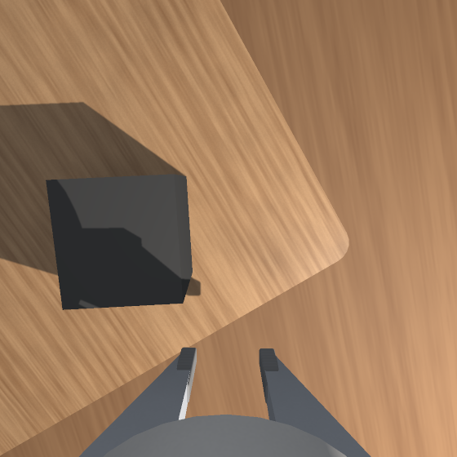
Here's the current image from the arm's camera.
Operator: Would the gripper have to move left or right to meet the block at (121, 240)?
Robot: left
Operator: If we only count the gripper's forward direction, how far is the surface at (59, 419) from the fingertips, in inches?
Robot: about 1.4 inches
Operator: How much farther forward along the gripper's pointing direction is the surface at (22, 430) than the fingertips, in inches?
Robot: about 1.4 inches
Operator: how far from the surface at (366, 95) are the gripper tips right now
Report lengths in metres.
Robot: about 0.163 metres
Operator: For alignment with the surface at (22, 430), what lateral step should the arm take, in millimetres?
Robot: 135 millimetres left
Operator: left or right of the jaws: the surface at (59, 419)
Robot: left
